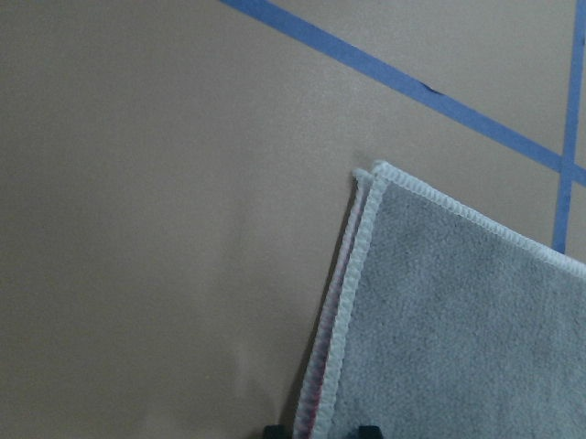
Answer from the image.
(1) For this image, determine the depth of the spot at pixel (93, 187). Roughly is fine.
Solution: Around 142 mm.
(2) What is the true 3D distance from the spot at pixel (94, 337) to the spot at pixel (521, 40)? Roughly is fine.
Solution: Around 249 mm.
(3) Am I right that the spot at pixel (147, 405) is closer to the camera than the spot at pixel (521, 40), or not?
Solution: Yes.
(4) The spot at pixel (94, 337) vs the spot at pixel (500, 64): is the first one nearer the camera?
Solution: Yes.
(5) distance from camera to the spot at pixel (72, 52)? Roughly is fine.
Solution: Around 143 mm.
